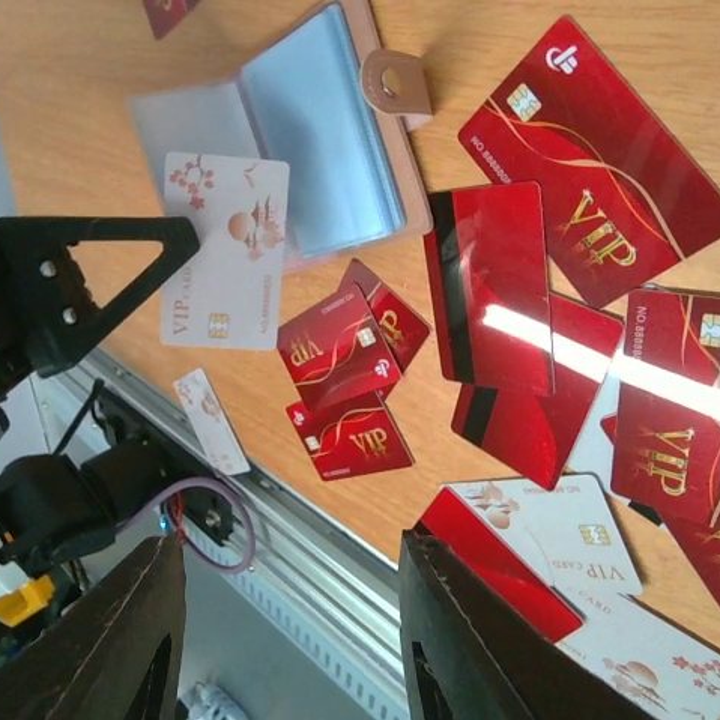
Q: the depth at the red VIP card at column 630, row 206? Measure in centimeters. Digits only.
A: 19.3
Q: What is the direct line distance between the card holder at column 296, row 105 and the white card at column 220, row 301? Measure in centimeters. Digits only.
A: 9.4
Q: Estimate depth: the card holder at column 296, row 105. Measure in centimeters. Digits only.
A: 26.5
